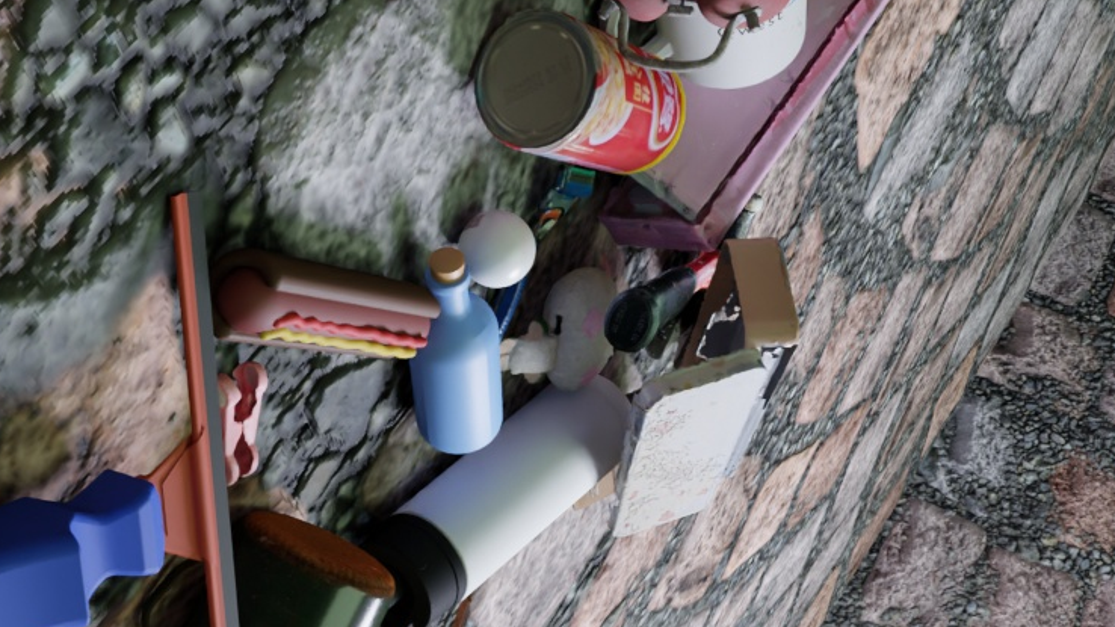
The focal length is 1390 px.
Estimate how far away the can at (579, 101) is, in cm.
69.2
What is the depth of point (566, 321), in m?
0.830
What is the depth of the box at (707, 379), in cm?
85.5
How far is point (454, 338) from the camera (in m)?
0.696
